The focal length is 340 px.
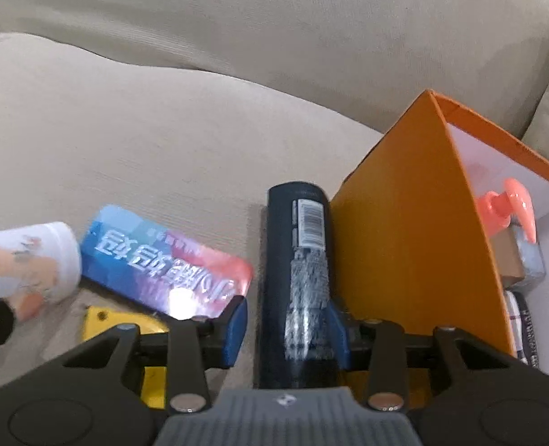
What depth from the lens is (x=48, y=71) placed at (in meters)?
0.24

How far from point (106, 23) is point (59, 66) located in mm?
72

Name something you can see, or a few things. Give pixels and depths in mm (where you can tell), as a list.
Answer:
- coral pump bottle [512, 205]: 157 mm
- orange box [406, 237]: 145 mm
- sofa backrest [249, 11]: 280 mm
- yellow tape measure [111, 317]
- dark blue can [301, 273]: 170 mm

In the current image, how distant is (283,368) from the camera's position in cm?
14.6

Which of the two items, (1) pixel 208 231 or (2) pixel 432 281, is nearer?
(2) pixel 432 281

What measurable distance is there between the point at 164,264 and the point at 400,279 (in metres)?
0.12

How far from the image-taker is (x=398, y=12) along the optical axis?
0.896ft

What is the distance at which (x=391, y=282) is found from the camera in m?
0.15

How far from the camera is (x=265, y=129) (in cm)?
27.6

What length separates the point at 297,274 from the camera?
170mm

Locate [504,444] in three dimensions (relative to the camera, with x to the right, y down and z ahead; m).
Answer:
(0.039, 0.038, 0.038)

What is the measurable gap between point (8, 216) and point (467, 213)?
0.25 metres

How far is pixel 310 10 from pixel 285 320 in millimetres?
281

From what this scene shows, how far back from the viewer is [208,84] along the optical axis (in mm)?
290

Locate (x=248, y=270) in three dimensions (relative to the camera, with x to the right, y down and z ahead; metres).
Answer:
(-0.015, 0.026, 0.188)

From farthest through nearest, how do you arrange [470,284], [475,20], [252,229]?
[475,20]
[252,229]
[470,284]

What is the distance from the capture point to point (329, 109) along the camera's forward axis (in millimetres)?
328

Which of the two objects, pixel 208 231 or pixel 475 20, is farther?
pixel 475 20
